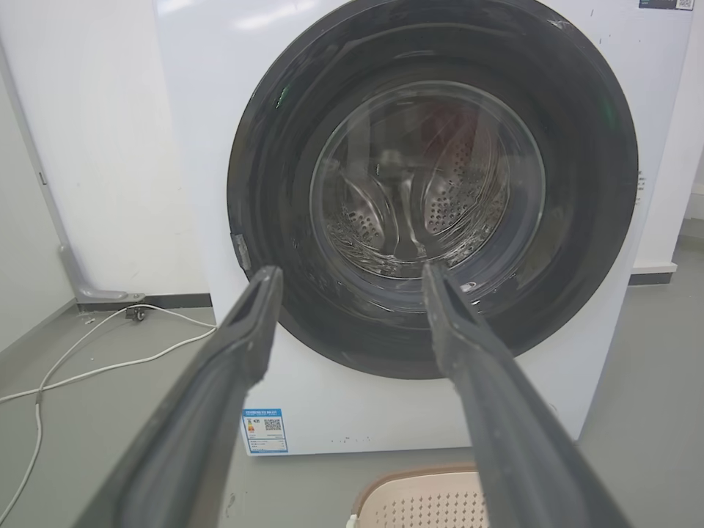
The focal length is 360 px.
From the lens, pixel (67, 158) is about 1.002m away.
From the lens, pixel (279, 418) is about 0.619m away.
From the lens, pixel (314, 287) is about 0.491m away.
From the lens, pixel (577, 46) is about 0.346m away.
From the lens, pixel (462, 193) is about 0.512m away.
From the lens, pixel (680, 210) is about 1.067m away.
